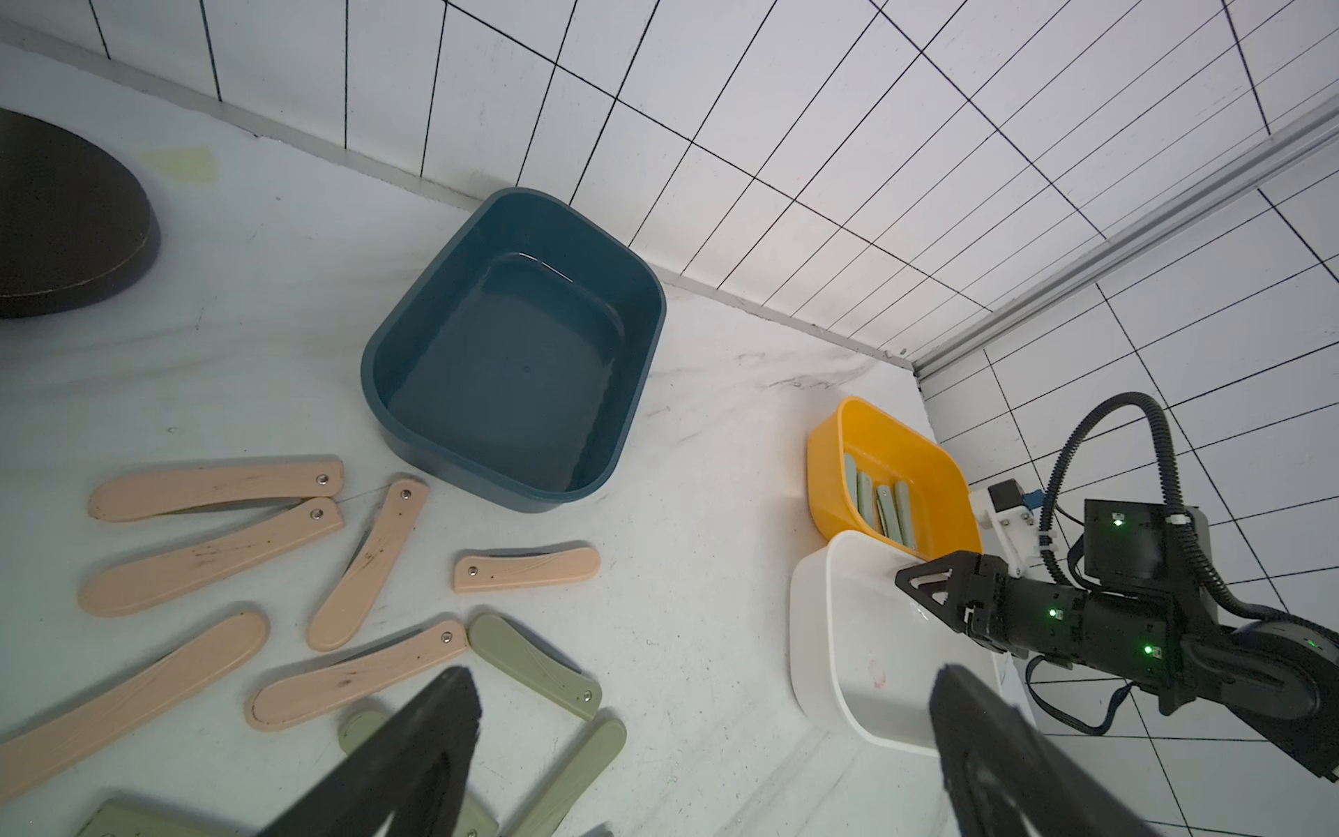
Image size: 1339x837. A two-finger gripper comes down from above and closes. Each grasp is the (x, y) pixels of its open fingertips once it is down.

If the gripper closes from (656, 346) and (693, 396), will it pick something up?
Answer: No

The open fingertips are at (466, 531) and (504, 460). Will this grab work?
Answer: Yes

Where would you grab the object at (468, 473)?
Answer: [[601, 376], [641, 434]]

